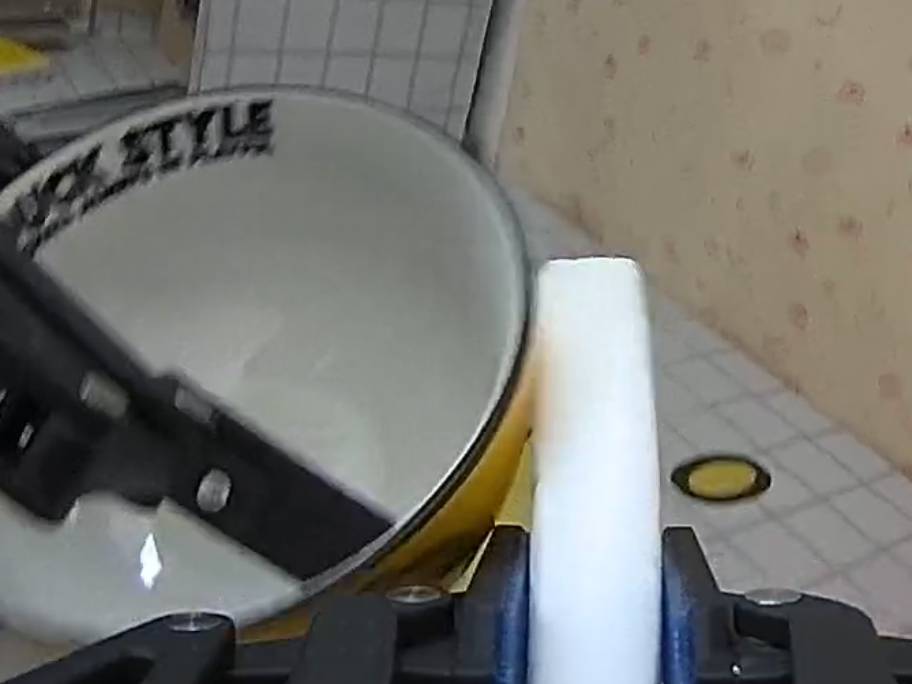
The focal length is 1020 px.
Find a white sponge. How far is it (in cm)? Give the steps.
Position in the image: (596, 454)
Edges: (531, 541), (659, 545)
Apparent span = sqrt((659 - 531)^2 + (545 - 541)^2) = 128 px
Physical span ≈ 1.5 cm
Distance from the camera = focal length * physical span / apparent span = 1020 * 1.5 / 128 = 12.0 cm
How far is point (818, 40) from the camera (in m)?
0.32
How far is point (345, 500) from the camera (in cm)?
15.7
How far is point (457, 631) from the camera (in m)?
0.10
